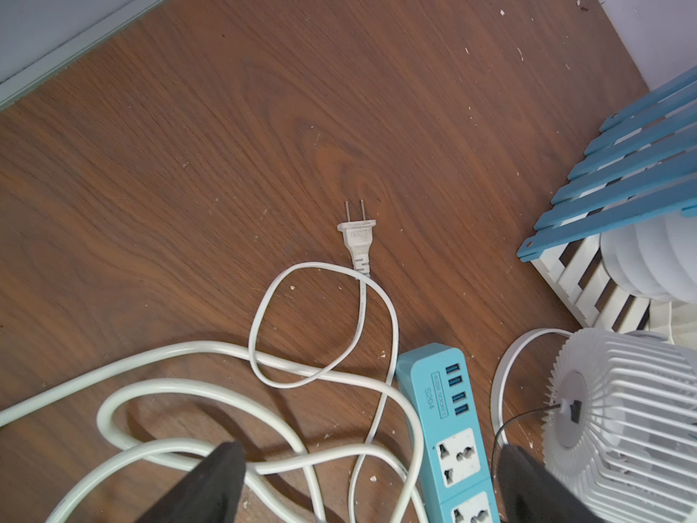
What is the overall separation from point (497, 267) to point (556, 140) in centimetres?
15.7

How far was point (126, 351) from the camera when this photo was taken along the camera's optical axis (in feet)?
0.651

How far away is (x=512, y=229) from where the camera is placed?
28.1cm

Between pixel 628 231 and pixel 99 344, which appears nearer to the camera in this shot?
pixel 99 344

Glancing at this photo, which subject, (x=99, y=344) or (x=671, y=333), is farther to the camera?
(x=671, y=333)

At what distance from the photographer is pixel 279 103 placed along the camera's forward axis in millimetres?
245

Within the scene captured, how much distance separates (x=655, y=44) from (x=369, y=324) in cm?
47.5

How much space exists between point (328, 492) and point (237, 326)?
0.139m

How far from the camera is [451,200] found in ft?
0.888

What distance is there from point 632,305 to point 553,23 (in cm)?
30.6

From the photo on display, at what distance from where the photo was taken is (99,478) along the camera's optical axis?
175mm

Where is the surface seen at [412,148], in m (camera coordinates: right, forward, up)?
(0.059, 0.266, 0.095)

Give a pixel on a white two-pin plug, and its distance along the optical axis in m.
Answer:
[356, 238], 0.238 m

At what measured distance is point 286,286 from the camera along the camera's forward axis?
0.229 metres

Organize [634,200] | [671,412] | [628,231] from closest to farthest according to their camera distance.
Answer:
[671,412] < [634,200] < [628,231]

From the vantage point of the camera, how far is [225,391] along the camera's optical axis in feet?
0.650

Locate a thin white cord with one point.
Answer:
[312, 266]

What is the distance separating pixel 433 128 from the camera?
0.273 m

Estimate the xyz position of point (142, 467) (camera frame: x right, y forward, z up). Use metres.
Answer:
(-0.132, 0.193, -0.124)
